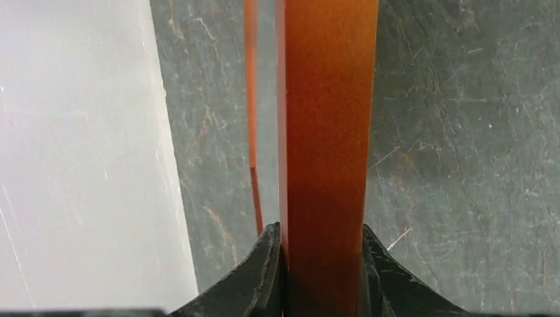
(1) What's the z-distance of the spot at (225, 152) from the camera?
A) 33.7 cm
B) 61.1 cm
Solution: B
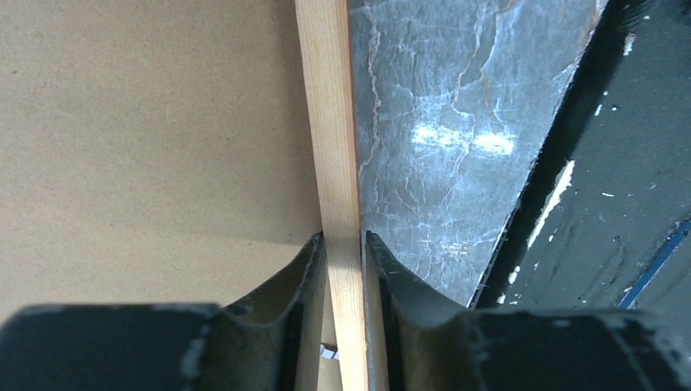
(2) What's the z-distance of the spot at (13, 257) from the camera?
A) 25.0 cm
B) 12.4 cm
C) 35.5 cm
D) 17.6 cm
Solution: D
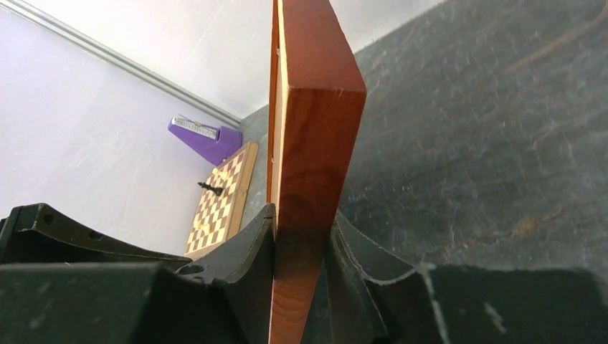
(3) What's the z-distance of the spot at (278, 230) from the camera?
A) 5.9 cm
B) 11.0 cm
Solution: B
